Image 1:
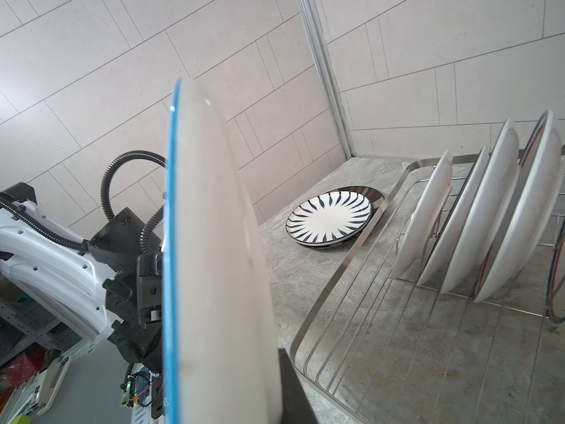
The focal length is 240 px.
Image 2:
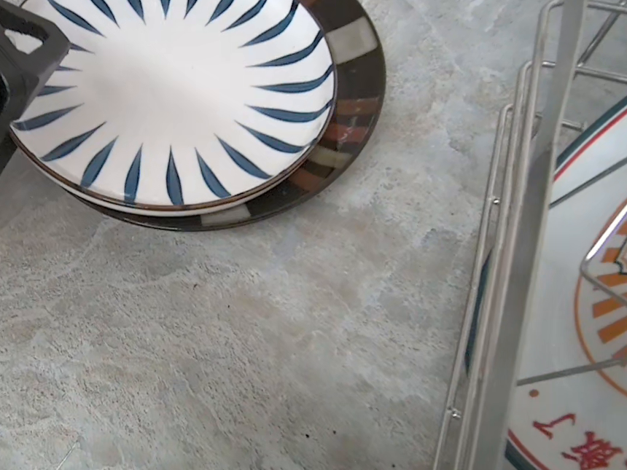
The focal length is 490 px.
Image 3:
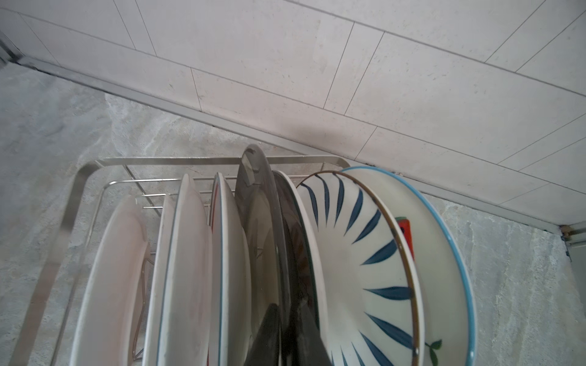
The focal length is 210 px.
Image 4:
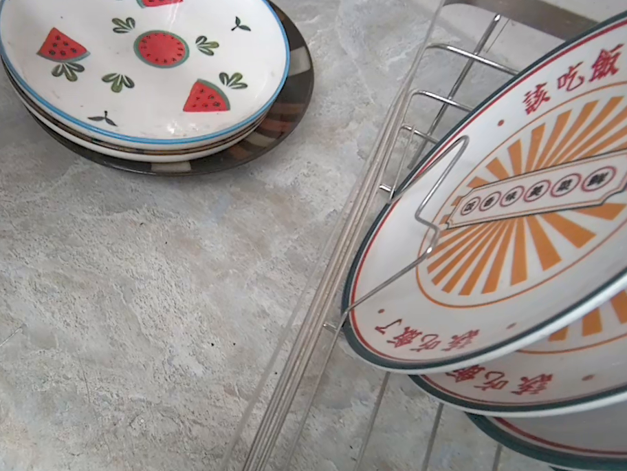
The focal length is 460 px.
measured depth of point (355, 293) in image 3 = 16 centimetres.
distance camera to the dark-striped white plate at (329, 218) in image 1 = 60 centimetres.
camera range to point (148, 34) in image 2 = 31 centimetres.
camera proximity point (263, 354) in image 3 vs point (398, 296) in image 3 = Point (263, 354) in image 3.
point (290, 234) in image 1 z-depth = 58 centimetres.
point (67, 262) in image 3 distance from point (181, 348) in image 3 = 30 centimetres.
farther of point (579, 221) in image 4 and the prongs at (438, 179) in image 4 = The prongs at (438, 179) in image 4.
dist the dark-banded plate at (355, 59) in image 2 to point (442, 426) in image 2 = 20 centimetres.
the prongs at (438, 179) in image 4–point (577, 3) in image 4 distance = 28 centimetres.
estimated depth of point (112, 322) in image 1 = 35 centimetres.
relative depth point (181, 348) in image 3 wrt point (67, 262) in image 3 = -17 centimetres.
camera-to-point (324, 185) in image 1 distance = 79 centimetres.
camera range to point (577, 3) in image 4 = 49 centimetres.
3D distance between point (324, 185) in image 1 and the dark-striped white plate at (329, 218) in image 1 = 22 centimetres.
